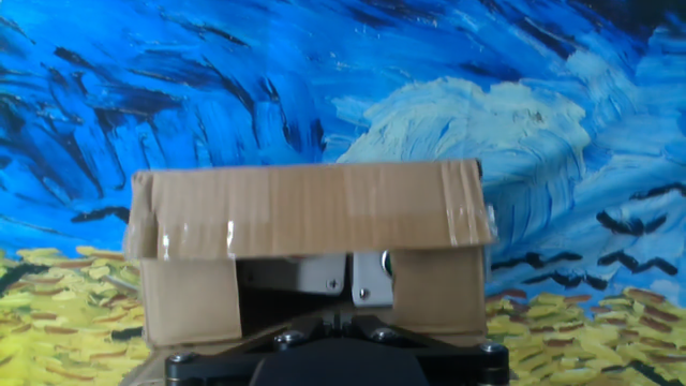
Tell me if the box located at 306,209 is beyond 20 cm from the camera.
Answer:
yes
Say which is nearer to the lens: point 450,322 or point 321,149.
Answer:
point 450,322
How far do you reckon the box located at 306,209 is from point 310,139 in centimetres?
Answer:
around 16.0 cm
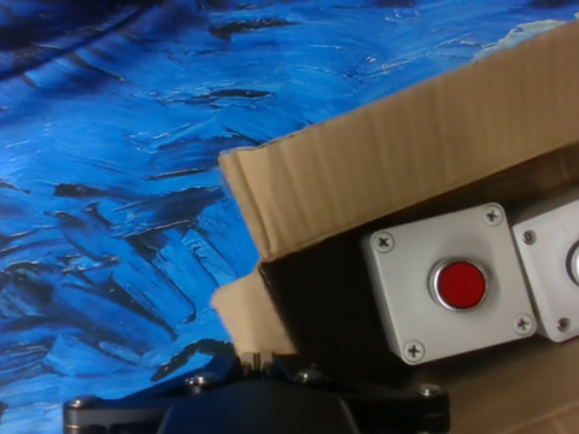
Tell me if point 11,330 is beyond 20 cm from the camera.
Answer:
yes
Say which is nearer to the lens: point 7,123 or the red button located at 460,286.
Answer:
the red button located at 460,286
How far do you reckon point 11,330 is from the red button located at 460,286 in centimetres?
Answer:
around 30.8 cm
